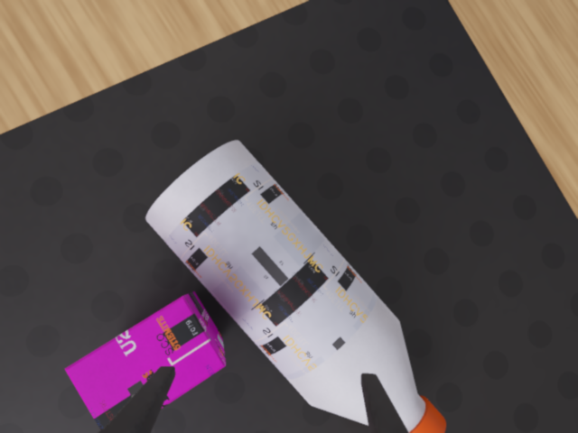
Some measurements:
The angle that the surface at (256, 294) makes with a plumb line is 59°.
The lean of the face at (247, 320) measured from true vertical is 30°.
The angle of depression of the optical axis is 78°.
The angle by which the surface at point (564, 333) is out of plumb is 90°.
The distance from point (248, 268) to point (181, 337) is 0.05 metres.
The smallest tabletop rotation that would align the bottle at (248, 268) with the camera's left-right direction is 48°.
